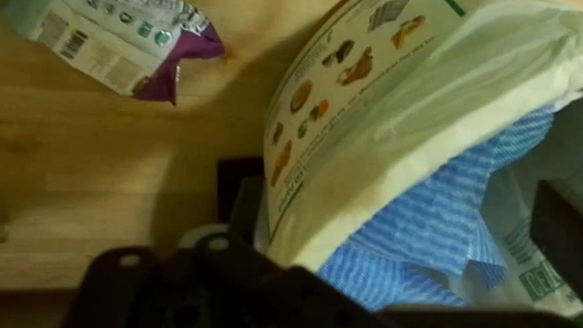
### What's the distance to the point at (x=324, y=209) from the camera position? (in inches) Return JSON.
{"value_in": 10.0}

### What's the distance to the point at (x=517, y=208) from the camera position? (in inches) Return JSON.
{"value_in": 13.6}

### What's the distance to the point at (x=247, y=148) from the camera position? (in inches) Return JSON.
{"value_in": 18.9}

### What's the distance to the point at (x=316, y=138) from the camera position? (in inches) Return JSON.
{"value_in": 12.5}

